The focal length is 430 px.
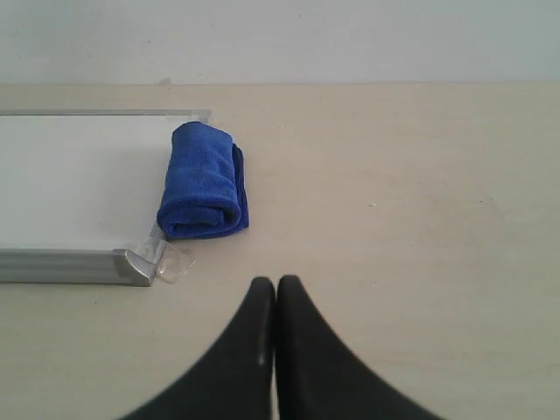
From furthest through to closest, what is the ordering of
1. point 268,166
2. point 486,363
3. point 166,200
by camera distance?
point 268,166 → point 166,200 → point 486,363

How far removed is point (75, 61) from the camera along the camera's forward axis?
0.666 meters

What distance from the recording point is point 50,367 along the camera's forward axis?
29.4cm

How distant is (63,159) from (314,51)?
14.59 inches

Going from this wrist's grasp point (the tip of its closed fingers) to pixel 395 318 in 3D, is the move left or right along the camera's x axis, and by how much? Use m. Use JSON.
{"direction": "right", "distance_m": 0.086}

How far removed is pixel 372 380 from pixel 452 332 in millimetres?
262

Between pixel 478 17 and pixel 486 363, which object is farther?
pixel 478 17

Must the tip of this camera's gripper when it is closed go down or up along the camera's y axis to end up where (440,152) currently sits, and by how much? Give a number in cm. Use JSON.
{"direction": "up", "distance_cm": 7.7}

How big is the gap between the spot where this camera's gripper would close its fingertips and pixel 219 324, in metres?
0.211

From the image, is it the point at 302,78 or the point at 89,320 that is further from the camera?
the point at 302,78

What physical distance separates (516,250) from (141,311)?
310mm

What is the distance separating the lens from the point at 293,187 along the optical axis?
44.9cm

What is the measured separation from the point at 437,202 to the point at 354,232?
95mm

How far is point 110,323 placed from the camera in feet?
1.058

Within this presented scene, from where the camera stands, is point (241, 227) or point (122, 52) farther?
point (122, 52)

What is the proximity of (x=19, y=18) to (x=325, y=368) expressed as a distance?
0.722 m

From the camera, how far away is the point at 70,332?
0.317 m

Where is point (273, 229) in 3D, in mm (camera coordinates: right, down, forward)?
(-5, 34, 398)

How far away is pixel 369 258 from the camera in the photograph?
14.35 inches

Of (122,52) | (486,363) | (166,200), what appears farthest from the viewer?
(122,52)

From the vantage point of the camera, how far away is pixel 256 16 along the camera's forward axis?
0.609m

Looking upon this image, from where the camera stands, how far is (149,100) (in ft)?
2.099

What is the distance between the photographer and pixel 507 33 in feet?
1.993

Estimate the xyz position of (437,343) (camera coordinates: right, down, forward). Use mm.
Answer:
(109, 104, 299)

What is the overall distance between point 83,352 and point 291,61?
1.596 ft

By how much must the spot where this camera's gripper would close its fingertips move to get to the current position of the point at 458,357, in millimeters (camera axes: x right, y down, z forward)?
(121, 78, 170)

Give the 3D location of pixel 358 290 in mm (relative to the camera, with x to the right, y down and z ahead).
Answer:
(62, 77, 337)
